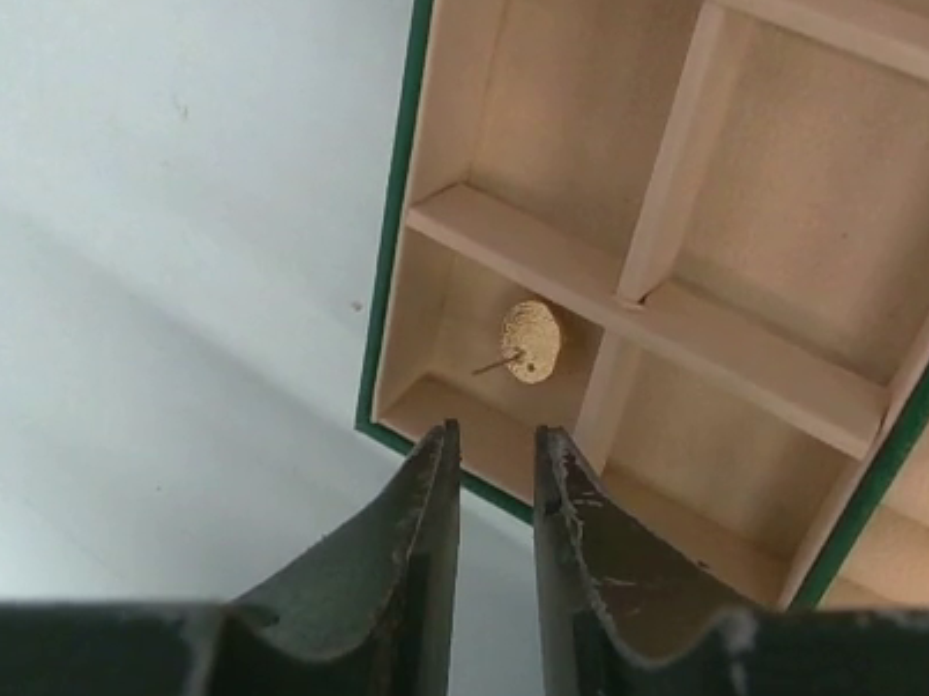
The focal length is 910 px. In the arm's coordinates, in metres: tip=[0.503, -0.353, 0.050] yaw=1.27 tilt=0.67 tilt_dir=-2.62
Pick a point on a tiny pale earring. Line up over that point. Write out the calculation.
Tiny pale earring: at (528, 341)
Where the gripper would land: (561, 375)
Gap right in the image ≈ -0.007 m
Gap up in the image ≈ 0.006 m
Image right, in the arm's axes = (cos(yaw), sin(yaw)) = (cos(1.27), sin(1.27)) = (0.296, 0.955)
Image up, in the arm's axes = (-sin(yaw), cos(yaw)) = (-0.955, 0.296)
Move = gap right * image right + gap up * image up = -0.007 * (0.296, 0.955) + 0.006 * (-0.955, 0.296) = (-0.008, -0.005) m
Target = tip + move = (0.503, -0.353) + (-0.008, -0.005) = (0.495, -0.358) m
Length of the move = sqrt((-0.008)^2 + (-0.005)^2) = 0.009 m
Lined up to begin with (within 0.02 m)? 0.009 < 0.02, so yes
